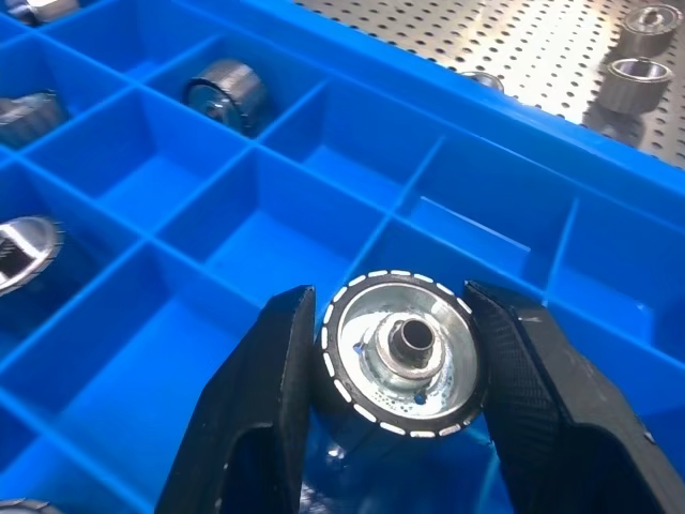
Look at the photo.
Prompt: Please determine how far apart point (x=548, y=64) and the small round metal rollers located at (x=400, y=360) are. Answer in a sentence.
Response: The small round metal rollers located at (x=400, y=360) lie at a distance from point (x=548, y=64) of about 30.5cm.

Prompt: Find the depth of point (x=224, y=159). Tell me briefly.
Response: Point (x=224, y=159) lies at roughly 17.0cm from the camera.

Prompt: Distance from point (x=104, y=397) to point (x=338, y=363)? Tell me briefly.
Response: The distance of point (x=338, y=363) from point (x=104, y=397) is about 9.4cm.

